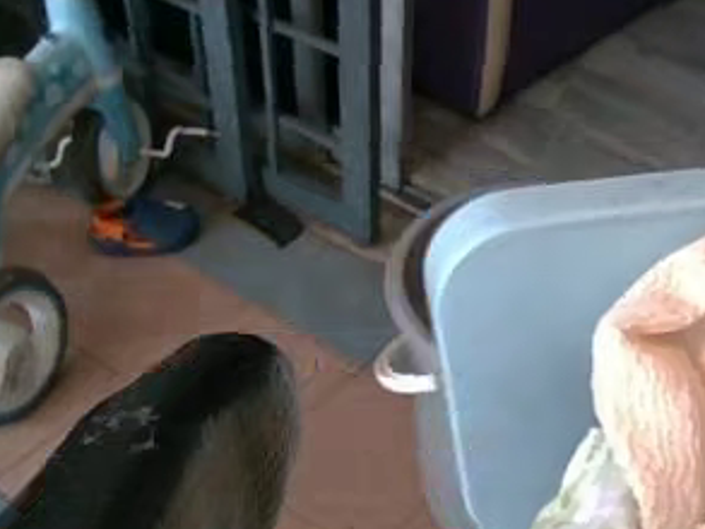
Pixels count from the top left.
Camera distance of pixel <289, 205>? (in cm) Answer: 133.3
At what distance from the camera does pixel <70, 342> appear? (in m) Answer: 1.176
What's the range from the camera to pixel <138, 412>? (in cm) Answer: 7.9
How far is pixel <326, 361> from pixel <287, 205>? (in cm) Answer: 27.7
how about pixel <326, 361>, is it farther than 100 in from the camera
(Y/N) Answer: N.
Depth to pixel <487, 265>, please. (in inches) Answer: 14.9
